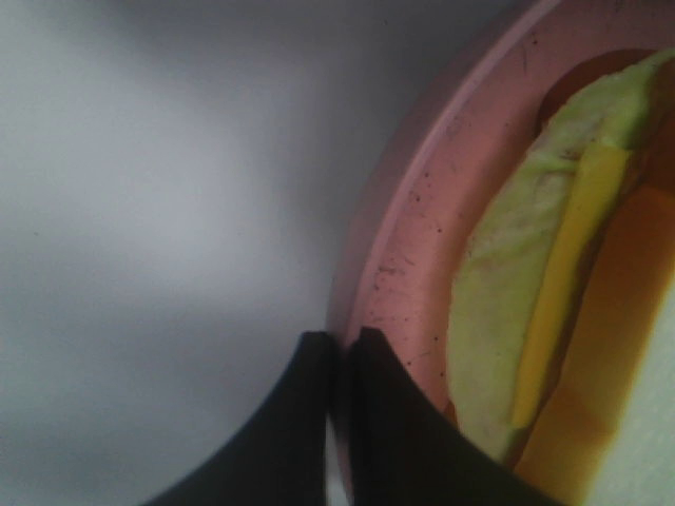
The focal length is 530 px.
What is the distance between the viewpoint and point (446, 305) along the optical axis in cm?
14.4

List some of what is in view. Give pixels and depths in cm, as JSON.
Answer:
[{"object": "plate", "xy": [411, 242], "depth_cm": 13.2}]

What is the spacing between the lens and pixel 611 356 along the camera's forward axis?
12.3 centimetres

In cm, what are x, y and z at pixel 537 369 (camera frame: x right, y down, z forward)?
(5.0, 3.4, 13.4)

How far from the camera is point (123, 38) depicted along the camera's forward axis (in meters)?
0.186

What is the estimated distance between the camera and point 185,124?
0.660 feet

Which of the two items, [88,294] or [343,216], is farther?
[343,216]

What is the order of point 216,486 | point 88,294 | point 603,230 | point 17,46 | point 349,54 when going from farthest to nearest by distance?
point 349,54 → point 88,294 → point 17,46 → point 603,230 → point 216,486

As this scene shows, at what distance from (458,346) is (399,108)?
0.133m

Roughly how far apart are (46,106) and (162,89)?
3.9 centimetres

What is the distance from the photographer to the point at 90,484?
0.214 m

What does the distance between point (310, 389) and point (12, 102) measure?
0.150m

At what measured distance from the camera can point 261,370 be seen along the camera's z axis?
0.239 meters

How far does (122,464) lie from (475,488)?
0.199 m

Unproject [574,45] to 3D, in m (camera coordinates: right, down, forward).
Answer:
(0.058, -0.046, 0.129)

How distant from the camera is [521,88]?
12.8 centimetres

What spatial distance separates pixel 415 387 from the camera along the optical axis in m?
0.091

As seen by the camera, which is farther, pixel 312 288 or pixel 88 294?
pixel 312 288
